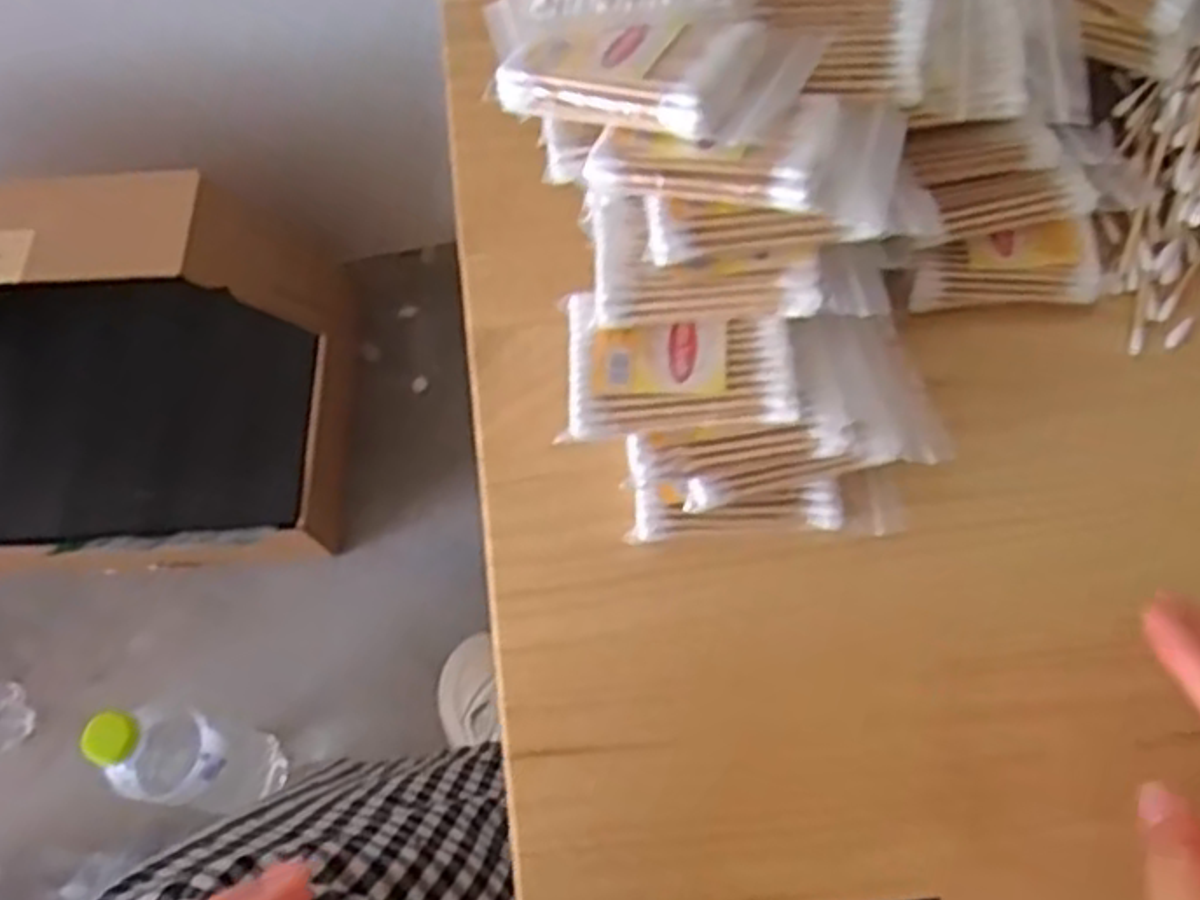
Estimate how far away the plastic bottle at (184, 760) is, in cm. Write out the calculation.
Edge pixels: (78, 741), (288, 777)
Physical size ≈ 15.1 cm
Size in pixels = √((288 − 78)² + (777 − 741)²) = 213 px
Focal length ≈ 1050 px
Distance from the camera = focal length × physical size ÷ size in pixels = 1050 × 15.1 ÷ 213 = 74.4 cm
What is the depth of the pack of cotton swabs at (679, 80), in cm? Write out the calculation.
Edge pixels: (494, 74), (811, 74)
Physical size ≈ 10.0 cm
Size in pixels = 811 − 494 = 317 px
Distance from the camera = focal length × physical size ÷ size in pixels = 1050 × 10.0 ÷ 317 = 33.1 cm
